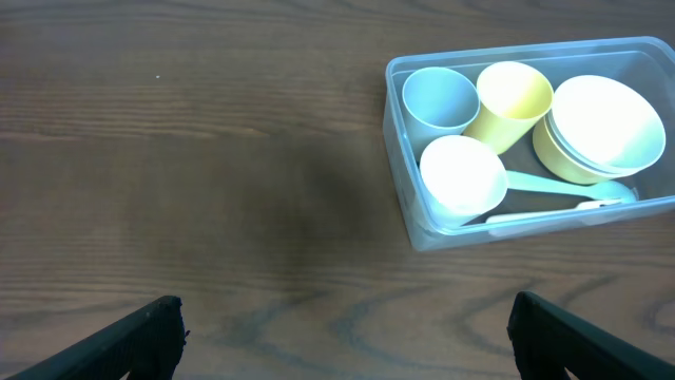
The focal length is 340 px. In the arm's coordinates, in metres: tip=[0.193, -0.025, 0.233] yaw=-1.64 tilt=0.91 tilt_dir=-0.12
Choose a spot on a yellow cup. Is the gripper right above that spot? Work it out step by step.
Yellow cup: at (514, 88)
Spot straight below the gripper: (321, 343)
Error right in the image ≈ 0.195 m
Error up in the image ≈ 0.246 m
Image right, in the arm's axes = (cos(yaw), sin(yaw)) = (cos(-1.64), sin(-1.64)) = (-0.069, -0.998)
Image up, in the arm's axes = (-sin(yaw), cos(yaw)) = (0.998, -0.069)
Move = error right × image right + error up × image up = 0.195 × (-0.069, -0.998) + 0.246 × (0.998, -0.069) = (0.232, -0.212) m
Goal = tip + move = (0.193, -0.025) + (0.232, -0.212) = (0.425, -0.237) m
Distance to move = √(0.232² + (-0.212)²) = 0.314 m
Lined up (within 0.02 m)? 0.314 ≥ 0.02, so no
